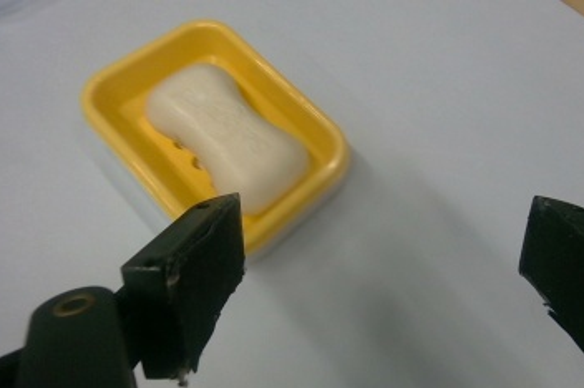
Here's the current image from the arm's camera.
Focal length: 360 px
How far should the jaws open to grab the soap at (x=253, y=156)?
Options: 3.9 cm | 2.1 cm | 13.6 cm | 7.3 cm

3.9 cm

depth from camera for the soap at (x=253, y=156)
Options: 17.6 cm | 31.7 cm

17.6 cm

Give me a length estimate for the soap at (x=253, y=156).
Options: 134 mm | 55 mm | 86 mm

86 mm

